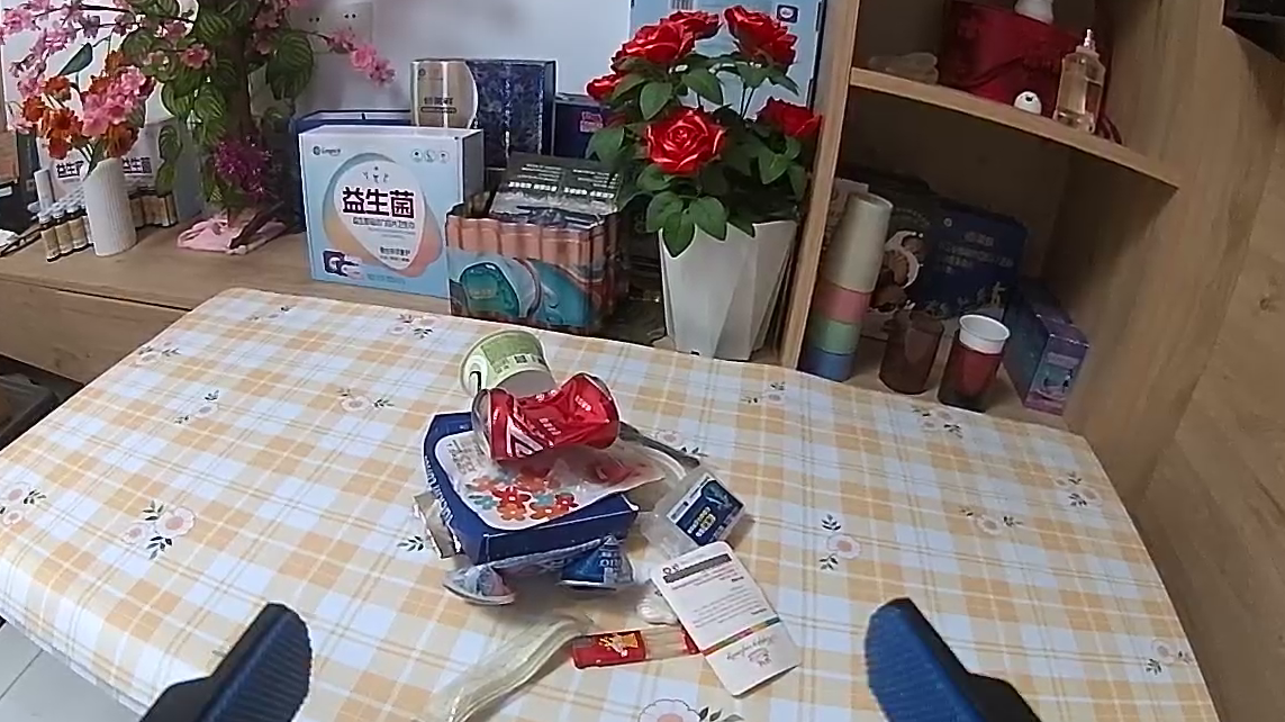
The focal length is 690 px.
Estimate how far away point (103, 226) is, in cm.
110.4
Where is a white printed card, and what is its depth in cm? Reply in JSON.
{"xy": [732, 620], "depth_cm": 44.7}
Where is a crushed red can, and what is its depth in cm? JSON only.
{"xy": [552, 423], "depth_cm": 51.1}
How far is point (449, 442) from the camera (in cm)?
51.5
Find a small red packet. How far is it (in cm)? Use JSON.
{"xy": [620, 648], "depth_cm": 43.3}
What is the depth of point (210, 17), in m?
0.867
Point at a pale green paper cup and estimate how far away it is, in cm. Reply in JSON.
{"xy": [504, 361], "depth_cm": 61.5}
